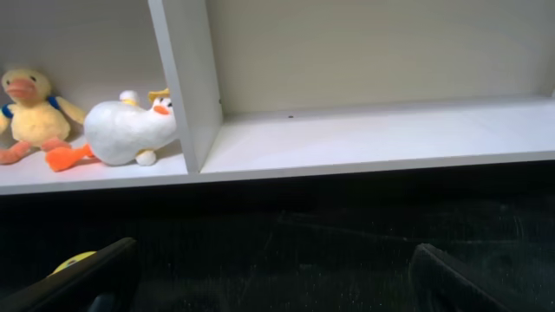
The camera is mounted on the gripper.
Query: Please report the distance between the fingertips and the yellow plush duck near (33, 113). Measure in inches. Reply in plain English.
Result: The separation between the fingertips and the yellow plush duck near (33, 113) measures 17.3 inches.
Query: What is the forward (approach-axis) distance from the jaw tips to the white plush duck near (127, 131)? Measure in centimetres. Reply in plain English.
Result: The forward offset of the white plush duck near (127, 131) from the gripper's fingertips along the gripper's pointing direction is 21.4 centimetres.
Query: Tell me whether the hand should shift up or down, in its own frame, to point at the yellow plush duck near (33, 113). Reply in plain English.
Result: For pointing at the yellow plush duck near (33, 113), the required vertical shift in the gripper's own frame is down.
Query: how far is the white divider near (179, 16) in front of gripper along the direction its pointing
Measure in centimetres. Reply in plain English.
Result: In the pointing direction, the distance still to close between the jaws and the white divider near (179, 16) is 24.5 centimetres.
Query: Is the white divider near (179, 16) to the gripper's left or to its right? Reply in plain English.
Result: In the photo, the white divider near (179, 16) is found to the left of the gripper.
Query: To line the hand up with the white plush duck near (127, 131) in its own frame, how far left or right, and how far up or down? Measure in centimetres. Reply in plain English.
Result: In the gripper's own frame, pointing the fingers straight at the white plush duck near (127, 131) calls for a shift of 16.9 centimetres to the left and 4.8 centimetres down.
